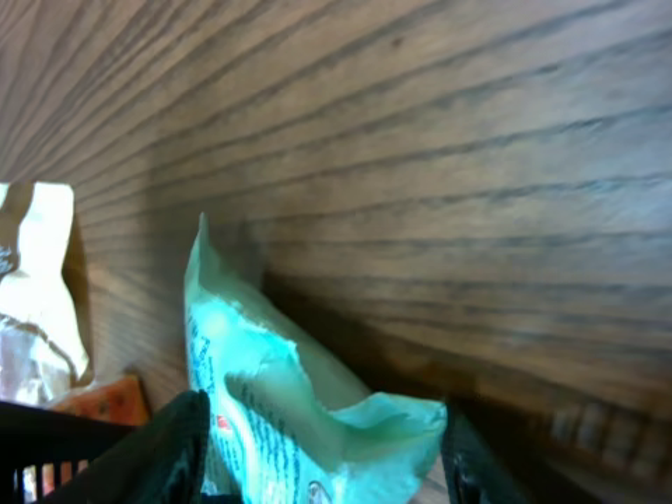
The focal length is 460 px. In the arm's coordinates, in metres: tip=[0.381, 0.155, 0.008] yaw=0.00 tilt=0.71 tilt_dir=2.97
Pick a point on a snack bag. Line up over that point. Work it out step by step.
Snack bag: pixel (319, 441)
Where the gripper would land: (328, 416)
Gap right in the image ≈ 0.003 m
Gap up in the image ≈ 0.000 m
Image right, in the arm's axes = (cos(yaw), sin(yaw)) = (cos(0.00), sin(0.00)) = (1.000, 0.000)
Image up, in the arm's axes = (-sin(yaw), cos(yaw)) = (0.000, 1.000)
Move = gap right · image right + gap up · image up = 0.003 · (1.000, 0.000) + 0.000 · (0.000, 1.000) = (0.003, 0.000) m
Goal = tip + move = (0.381, 0.155) + (0.003, 0.000) = (0.384, 0.155) m
Length of the move = √(0.003² + 0.000²) = 0.003 m
Lined up to begin with (within 0.02 m)? 0.003 < 0.02, so yes
